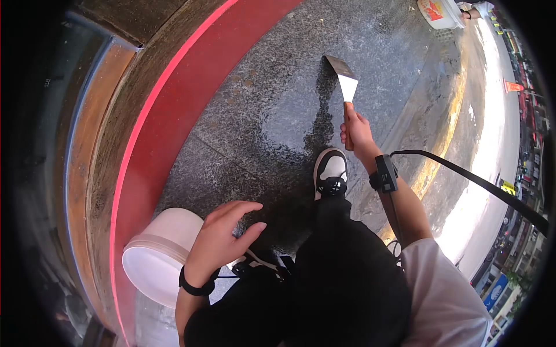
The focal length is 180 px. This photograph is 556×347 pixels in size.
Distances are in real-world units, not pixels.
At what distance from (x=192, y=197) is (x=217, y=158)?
14.3cm

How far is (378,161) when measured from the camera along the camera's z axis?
0.955 ft

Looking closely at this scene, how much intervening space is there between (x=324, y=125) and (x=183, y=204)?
47.7cm

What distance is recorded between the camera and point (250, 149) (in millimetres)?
463

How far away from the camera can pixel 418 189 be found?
785 mm

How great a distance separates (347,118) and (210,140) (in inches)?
13.88

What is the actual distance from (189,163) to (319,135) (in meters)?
0.371

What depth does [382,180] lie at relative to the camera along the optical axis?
0.954 ft

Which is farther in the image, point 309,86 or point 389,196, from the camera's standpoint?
point 309,86

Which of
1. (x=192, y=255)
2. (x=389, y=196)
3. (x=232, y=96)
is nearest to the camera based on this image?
(x=192, y=255)

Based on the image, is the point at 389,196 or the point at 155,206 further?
the point at 155,206

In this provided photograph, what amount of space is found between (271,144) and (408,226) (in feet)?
1.247

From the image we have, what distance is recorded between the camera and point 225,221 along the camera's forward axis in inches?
8.96

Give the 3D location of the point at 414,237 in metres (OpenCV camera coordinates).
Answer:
(0.228, 0.110, 0.231)

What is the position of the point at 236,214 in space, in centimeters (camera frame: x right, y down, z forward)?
(-6.6, 5.6, 23.8)

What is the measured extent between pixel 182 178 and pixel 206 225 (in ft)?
0.928

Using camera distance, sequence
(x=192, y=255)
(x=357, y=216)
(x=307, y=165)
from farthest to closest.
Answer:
(x=357, y=216) → (x=307, y=165) → (x=192, y=255)

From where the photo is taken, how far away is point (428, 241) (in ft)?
0.648

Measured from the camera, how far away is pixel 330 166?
0.458 m

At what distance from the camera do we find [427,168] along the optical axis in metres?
0.766

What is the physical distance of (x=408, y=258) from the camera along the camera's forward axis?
0.604ft

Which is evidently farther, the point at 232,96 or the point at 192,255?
the point at 232,96

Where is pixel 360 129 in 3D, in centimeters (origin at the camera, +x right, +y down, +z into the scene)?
(16.7, -9.7, 35.0)
